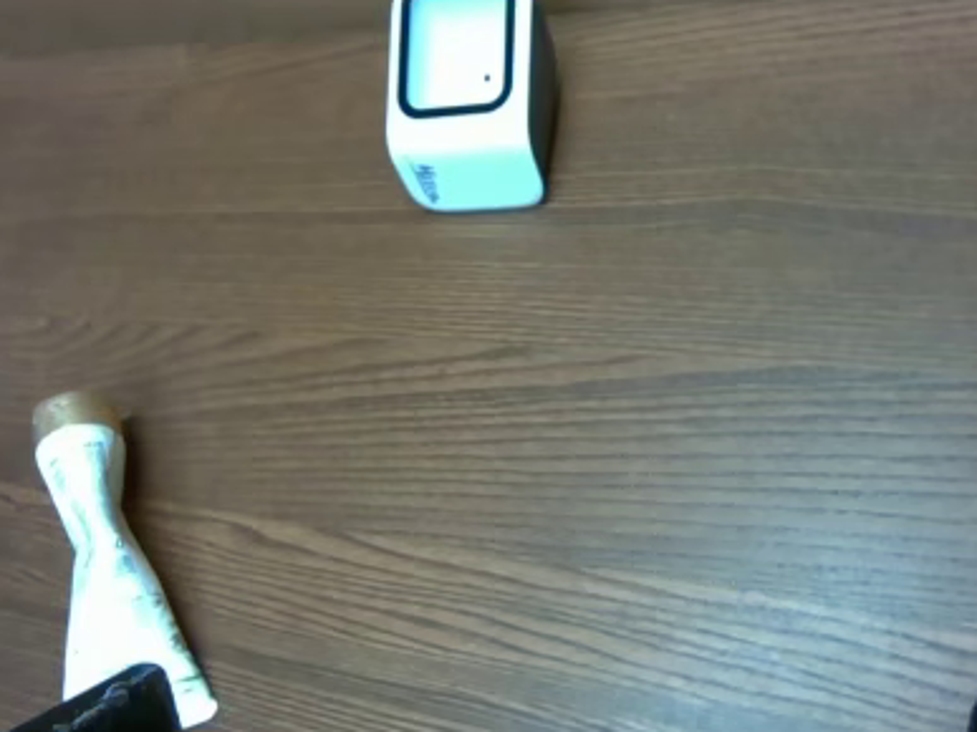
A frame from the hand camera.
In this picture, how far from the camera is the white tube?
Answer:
0.439 metres
